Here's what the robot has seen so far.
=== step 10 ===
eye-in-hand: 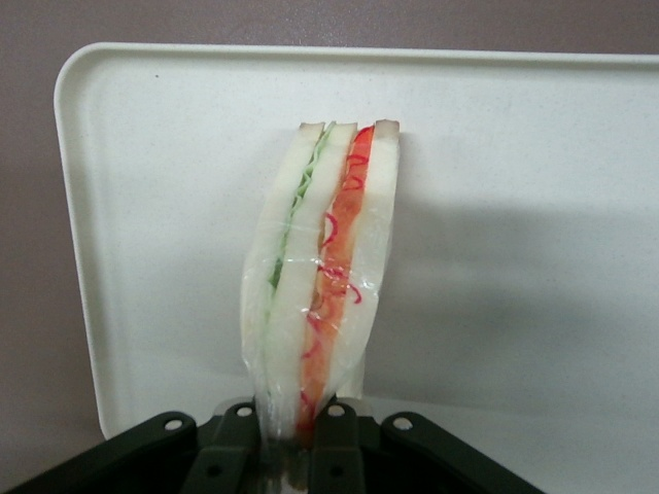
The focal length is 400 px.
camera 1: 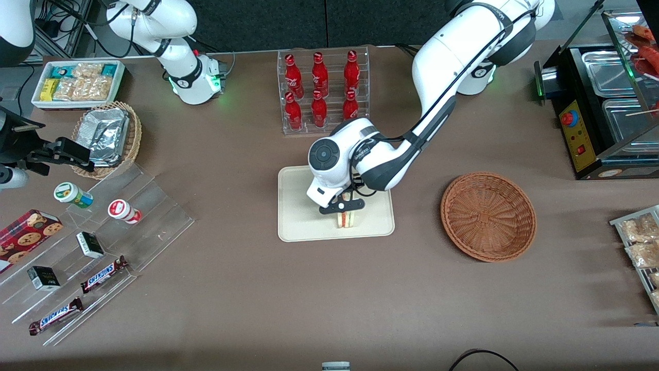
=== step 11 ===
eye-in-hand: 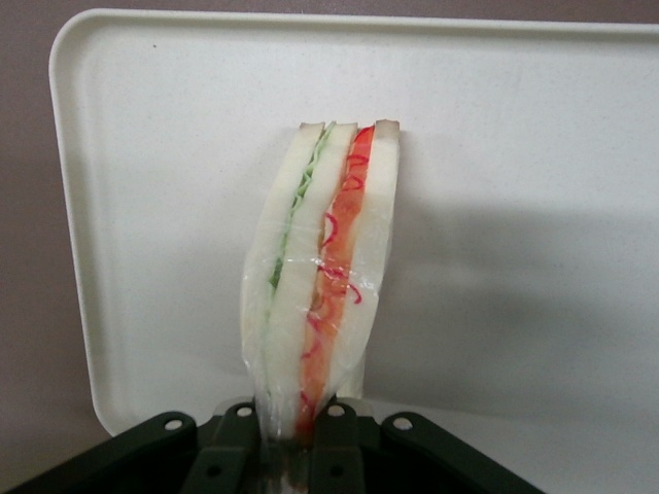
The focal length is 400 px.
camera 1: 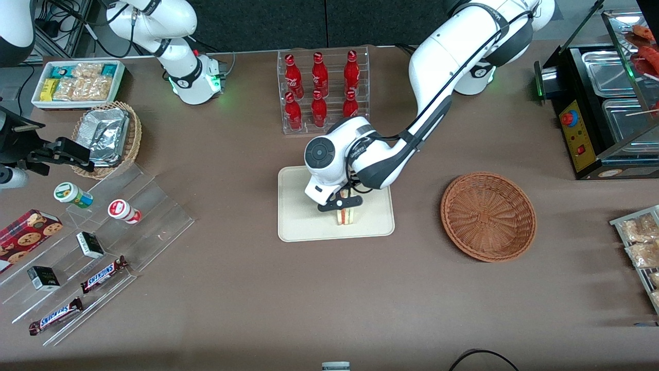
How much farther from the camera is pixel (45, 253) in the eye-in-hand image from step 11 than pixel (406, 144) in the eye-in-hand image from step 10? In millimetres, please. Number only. 53
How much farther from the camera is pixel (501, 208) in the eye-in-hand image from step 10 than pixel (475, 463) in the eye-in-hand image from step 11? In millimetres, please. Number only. 108
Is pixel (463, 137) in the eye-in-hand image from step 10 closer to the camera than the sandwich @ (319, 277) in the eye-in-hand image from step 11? no
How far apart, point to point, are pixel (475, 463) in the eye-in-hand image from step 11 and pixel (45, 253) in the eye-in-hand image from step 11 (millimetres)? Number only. 274
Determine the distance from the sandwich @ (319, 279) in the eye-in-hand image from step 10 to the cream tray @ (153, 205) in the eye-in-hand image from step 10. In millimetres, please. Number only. 143
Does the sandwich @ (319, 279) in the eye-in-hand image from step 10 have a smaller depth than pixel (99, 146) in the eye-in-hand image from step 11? yes
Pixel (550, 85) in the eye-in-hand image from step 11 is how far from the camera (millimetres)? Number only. 178
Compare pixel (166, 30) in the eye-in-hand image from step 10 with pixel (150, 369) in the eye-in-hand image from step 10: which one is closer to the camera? pixel (166, 30) in the eye-in-hand image from step 10
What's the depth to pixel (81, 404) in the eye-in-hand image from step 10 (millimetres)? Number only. 283
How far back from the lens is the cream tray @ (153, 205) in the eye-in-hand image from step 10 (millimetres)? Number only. 231
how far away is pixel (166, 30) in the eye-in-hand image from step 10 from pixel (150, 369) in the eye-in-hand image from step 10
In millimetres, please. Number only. 204
